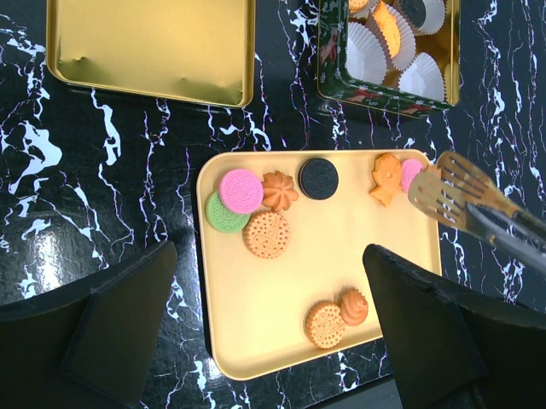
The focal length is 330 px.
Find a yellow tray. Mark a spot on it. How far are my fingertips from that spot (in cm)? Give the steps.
Where the fingertips would meet: pixel (269, 250), depth ≈ 14.9 cm
Yellow tray: pixel (260, 300), depth ≈ 33.9 cm
Ahead = object depth - fingertip depth = 33.9 - 14.9 = 19.0 cm
Right of the fingertips ≈ -1.2 cm
Down from the fingertips ≈ 7.5 cm
Total distance = √(ahead² + right² + down²) = √(19.0² + (-1.2)² + 7.5²) = 20.5 cm
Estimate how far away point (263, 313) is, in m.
0.339
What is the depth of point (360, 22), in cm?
37.1
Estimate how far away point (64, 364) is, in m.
0.071
